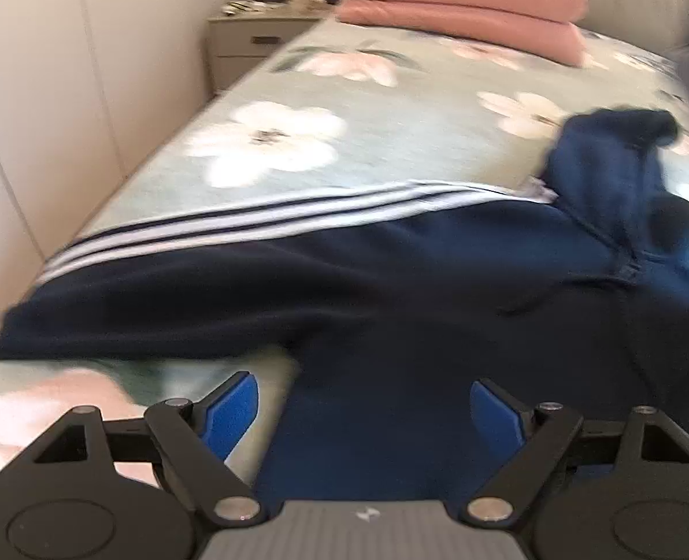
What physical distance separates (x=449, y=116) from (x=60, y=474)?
22.00 inches

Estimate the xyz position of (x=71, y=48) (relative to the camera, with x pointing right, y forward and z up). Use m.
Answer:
(-0.716, 0.840, 0.594)

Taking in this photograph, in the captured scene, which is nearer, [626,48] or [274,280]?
[274,280]

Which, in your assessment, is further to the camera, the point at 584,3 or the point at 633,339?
the point at 584,3

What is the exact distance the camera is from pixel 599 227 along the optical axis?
0.34 meters

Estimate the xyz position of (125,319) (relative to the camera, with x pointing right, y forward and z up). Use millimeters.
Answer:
(-154, 277, -28)

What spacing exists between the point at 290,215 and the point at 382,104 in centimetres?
27.2

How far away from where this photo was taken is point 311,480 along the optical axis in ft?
0.68

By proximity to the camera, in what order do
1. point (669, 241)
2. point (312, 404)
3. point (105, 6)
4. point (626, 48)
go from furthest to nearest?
point (626, 48), point (105, 6), point (669, 241), point (312, 404)

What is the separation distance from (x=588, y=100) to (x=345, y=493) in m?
0.75

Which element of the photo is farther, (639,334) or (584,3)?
(584,3)

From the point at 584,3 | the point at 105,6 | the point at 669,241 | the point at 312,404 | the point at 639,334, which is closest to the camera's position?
the point at 312,404

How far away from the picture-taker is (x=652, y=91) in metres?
0.76

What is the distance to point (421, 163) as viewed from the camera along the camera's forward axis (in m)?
0.44

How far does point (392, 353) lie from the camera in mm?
262

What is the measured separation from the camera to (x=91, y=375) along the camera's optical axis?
0.843 feet

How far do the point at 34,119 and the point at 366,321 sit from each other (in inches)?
40.49

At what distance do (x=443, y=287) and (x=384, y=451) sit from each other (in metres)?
0.13

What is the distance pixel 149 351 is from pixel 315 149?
11.04 inches

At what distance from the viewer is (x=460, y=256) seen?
1.062ft

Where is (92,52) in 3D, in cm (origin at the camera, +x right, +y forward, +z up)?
(-69.5, 91.6, 61.4)

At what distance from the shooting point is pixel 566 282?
0.31m

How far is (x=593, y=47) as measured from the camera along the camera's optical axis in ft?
3.21
